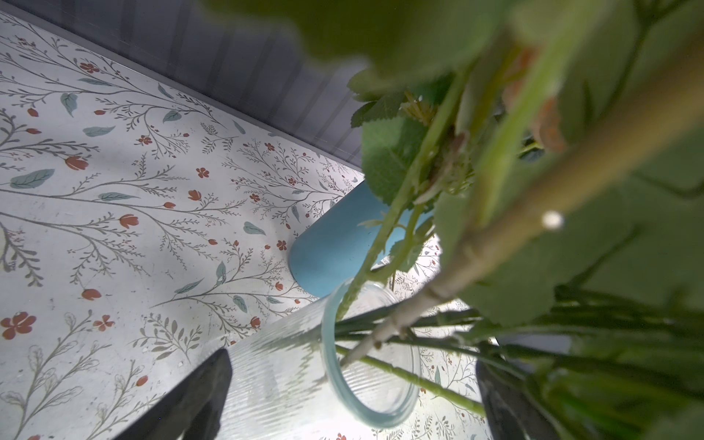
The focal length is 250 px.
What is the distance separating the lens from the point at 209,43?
15.30 inches

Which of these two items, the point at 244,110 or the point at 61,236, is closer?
the point at 61,236

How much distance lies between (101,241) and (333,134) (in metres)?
0.453

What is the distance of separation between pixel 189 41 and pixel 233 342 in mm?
417

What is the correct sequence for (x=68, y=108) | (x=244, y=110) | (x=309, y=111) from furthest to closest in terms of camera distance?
(x=309, y=111)
(x=244, y=110)
(x=68, y=108)

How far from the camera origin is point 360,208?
26.9 cm

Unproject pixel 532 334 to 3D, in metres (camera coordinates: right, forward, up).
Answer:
(0.053, 0.072, -0.031)

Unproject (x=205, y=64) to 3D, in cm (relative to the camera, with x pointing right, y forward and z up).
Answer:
(-24.6, 41.1, 24.2)

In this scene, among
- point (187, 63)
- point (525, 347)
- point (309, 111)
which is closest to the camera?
point (525, 347)

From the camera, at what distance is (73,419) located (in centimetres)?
17.4

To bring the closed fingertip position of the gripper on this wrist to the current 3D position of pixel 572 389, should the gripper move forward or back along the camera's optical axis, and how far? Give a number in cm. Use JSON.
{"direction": "back", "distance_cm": 2.4}

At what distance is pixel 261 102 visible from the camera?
485mm

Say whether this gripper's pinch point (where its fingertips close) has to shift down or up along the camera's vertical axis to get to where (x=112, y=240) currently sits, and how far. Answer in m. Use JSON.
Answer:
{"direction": "up", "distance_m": 0.033}

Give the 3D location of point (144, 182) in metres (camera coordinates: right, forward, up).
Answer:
(-0.241, 0.285, 0.042)

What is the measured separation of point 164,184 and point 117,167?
0.044 meters

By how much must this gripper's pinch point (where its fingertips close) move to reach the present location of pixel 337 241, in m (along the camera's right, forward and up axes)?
(-0.017, 0.199, 0.028)

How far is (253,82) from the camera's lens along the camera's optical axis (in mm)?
451

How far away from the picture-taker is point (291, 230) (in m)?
0.394

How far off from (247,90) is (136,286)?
0.364 metres

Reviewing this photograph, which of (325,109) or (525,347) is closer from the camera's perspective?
(525,347)

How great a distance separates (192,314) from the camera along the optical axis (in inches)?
9.88

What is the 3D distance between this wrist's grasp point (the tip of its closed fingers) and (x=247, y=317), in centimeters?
23.1

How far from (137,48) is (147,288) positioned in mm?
355

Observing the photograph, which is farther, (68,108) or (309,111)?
(309,111)

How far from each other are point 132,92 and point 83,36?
11.7cm

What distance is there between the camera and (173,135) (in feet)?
1.118

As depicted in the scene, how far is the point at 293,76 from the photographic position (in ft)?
1.504
